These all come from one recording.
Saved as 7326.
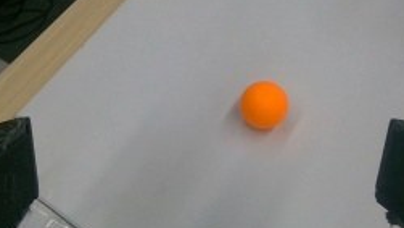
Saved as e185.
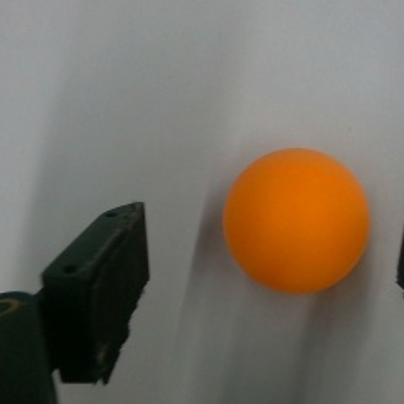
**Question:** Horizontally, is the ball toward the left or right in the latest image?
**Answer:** right

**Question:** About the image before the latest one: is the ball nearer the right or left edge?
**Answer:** right

